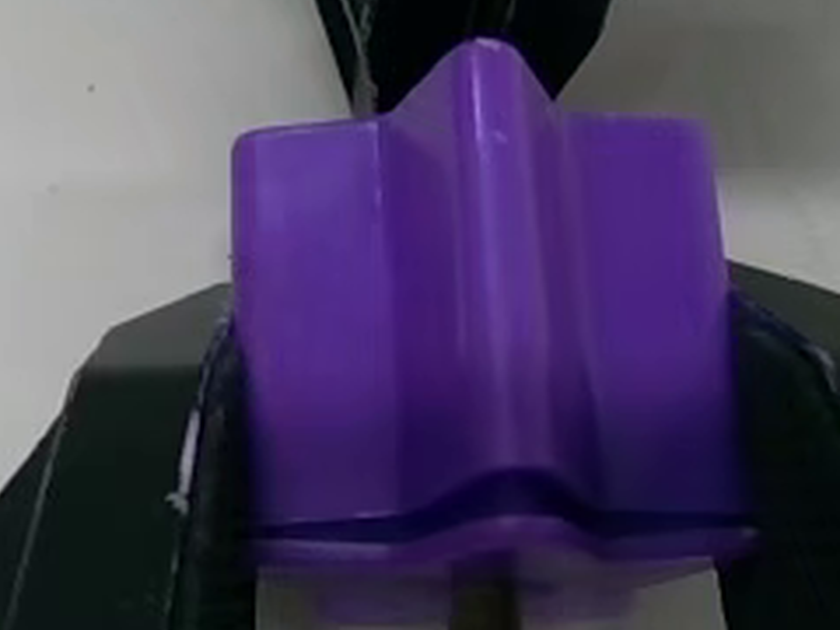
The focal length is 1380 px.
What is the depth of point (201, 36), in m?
0.122
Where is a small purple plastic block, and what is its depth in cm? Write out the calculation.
Pixel: (491, 313)
Edges: (460, 48), (503, 567)
Size in pixels = √((503 − 460)² + (567 − 48)²) = 521 px
Real size ≈ 3.0 cm
Depth = focal length × real size ÷ size in pixels = 1380 × 3.0 ÷ 521 = 7.9 cm
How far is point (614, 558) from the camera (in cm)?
7.9
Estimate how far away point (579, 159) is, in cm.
8.6
